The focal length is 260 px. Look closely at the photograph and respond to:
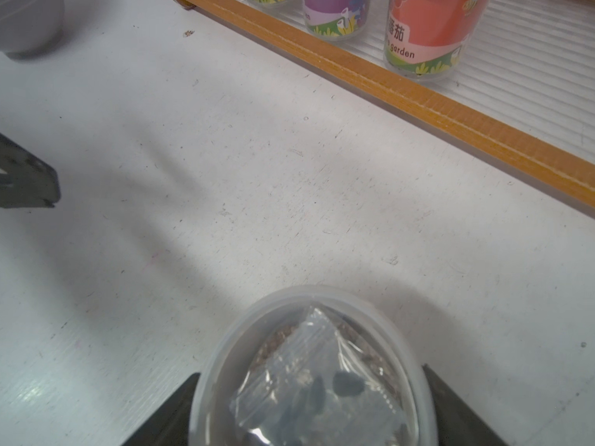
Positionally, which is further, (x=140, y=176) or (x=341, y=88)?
(x=341, y=88)

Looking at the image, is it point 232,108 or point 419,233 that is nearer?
point 419,233

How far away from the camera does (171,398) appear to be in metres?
0.076

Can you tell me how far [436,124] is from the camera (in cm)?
17.0

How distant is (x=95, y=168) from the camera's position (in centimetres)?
19.6

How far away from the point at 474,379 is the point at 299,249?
106 millimetres

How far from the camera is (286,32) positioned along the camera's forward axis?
0.216m

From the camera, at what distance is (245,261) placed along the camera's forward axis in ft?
0.518

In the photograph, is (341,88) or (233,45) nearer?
(341,88)

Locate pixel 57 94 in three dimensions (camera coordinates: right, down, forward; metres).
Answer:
(-0.223, -0.111, 0.236)

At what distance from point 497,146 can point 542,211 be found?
0.048 meters

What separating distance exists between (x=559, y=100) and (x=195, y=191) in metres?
0.257

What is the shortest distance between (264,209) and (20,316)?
16.0 centimetres

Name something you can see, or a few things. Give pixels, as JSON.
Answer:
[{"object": "seed container", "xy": [313, 375]}]

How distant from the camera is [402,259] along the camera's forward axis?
0.505ft

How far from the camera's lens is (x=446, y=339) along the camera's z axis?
135 millimetres

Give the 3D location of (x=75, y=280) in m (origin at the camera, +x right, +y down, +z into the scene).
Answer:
(-0.140, 0.034, 0.158)

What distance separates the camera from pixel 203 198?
0.179 metres
